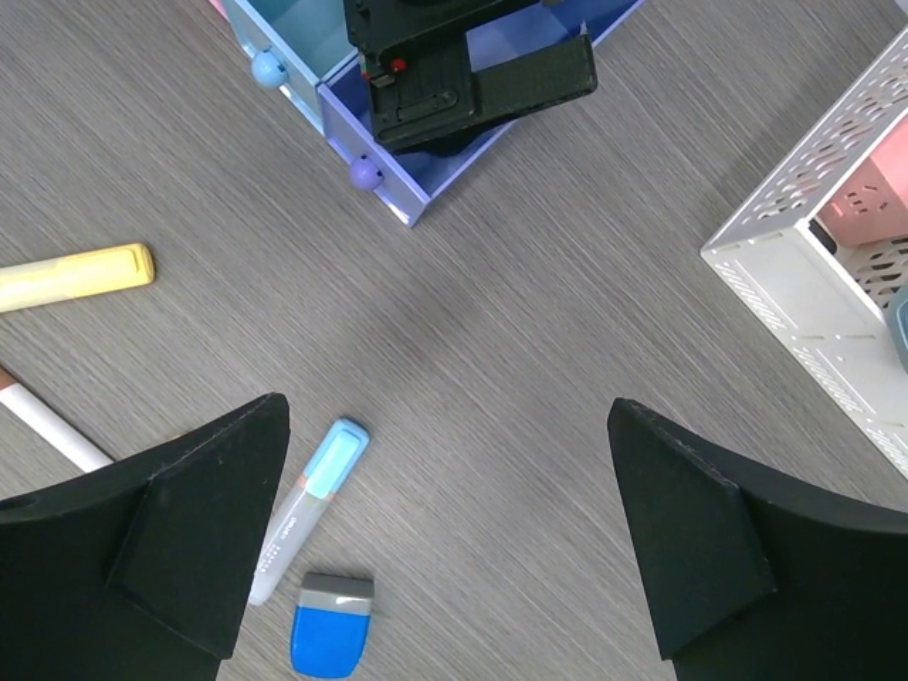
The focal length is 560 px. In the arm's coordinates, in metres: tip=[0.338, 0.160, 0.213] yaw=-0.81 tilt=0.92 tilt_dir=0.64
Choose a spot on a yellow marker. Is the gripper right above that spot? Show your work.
Yellow marker: pixel (92, 273)
Where the gripper would land: (402, 381)
Gap right in the picture ≈ -0.173 m
Gap up in the picture ≈ 0.059 m
Picture right, in the arm's axes = (cos(yaw), sin(yaw)) = (cos(-0.81), sin(-0.81)) = (0.689, -0.724)
Picture up, in the arm's axes = (-sin(yaw), cos(yaw)) = (0.724, 0.689)
Move = gap right · picture right + gap up · picture up = -0.173 · (0.689, -0.724) + 0.059 · (0.724, 0.689) = (-0.076, 0.166) m
Goal = tip + move = (0.338, 0.160) + (-0.076, 0.166) = (0.262, 0.326) m
Length of the move = √((-0.076)² + 0.166²) = 0.183 m
Lined up (within 0.02 m)? 0.183 ≥ 0.02, so no
